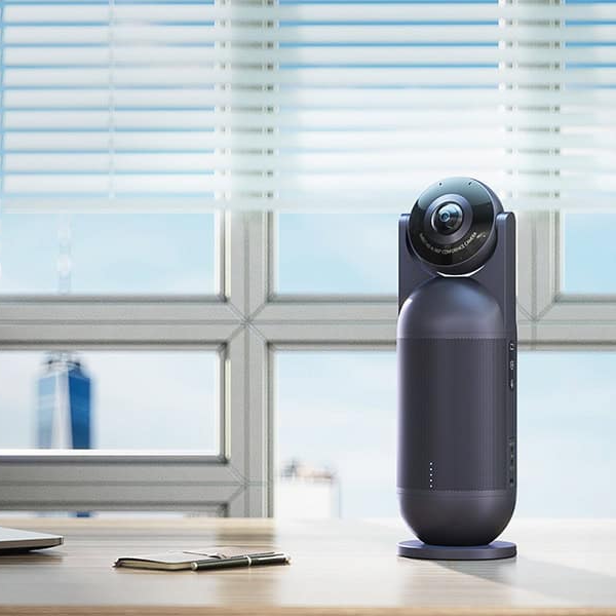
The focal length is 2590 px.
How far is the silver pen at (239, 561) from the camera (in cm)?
182.4
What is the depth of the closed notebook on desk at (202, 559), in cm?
182.4
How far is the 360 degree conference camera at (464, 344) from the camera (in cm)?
187.9
